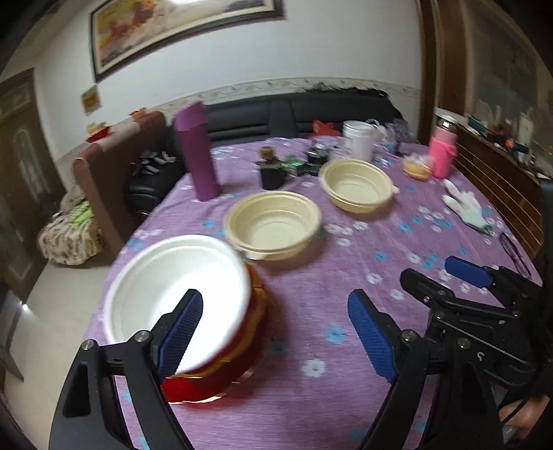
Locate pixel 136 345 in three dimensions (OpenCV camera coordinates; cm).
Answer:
(-5.8, 4.6, 6.5)

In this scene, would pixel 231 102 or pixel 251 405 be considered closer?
pixel 251 405

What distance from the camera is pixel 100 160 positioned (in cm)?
87.7

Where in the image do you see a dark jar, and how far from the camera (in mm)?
(271, 171), 445 mm

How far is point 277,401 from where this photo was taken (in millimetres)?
167

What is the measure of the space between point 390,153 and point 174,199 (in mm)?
658

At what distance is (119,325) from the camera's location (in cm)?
14.8

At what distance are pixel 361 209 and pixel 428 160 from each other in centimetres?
33.3

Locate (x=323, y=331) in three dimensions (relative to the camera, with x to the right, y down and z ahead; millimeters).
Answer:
(56, 115, 227)

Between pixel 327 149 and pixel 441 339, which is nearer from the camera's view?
pixel 441 339

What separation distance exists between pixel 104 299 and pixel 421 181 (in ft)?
2.471

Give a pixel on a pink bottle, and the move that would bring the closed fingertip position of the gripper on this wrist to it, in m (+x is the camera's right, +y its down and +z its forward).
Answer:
(442, 154), offset (0.460, -0.250, 0.289)

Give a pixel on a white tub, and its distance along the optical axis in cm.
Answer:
(359,140), 50.0 cm

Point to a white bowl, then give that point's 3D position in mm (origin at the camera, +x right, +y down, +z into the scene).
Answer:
[173,287], at (-114, 61, 213)

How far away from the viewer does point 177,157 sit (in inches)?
57.89

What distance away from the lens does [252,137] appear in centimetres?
141.7

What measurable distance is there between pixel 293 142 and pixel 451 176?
535 millimetres

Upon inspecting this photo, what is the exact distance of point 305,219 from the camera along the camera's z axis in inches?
14.00

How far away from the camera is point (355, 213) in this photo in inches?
15.08

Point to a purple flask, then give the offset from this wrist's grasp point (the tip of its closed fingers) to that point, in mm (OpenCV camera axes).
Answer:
(199, 151), offset (-157, -203, 264)

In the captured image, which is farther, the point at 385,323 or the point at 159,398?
the point at 385,323

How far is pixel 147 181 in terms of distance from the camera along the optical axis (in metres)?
1.167
